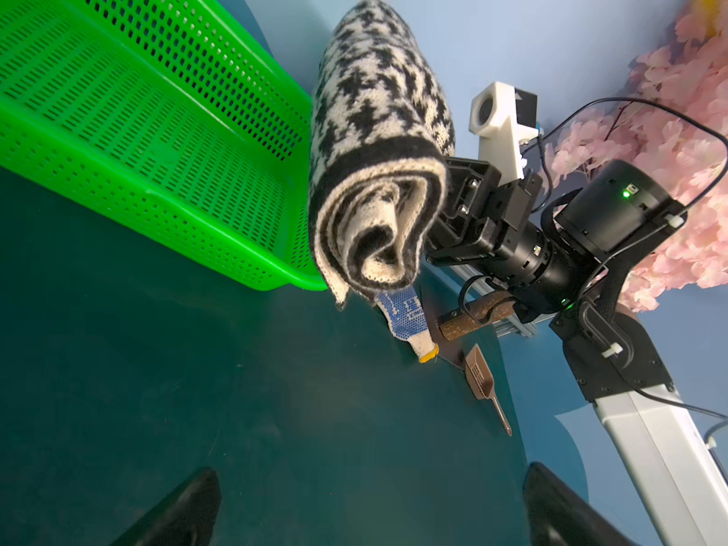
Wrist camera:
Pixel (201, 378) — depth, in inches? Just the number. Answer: 10.5
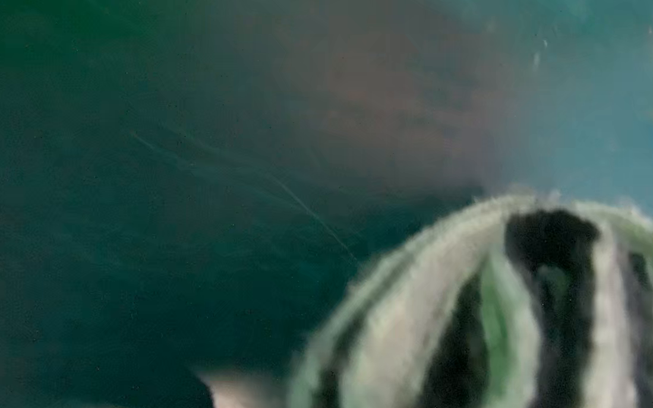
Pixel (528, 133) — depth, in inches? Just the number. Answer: 5.1
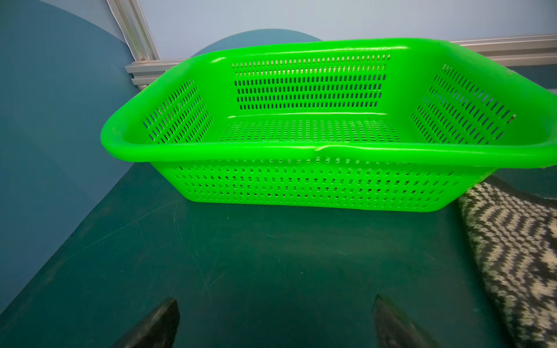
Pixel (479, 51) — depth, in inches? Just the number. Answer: 11.2
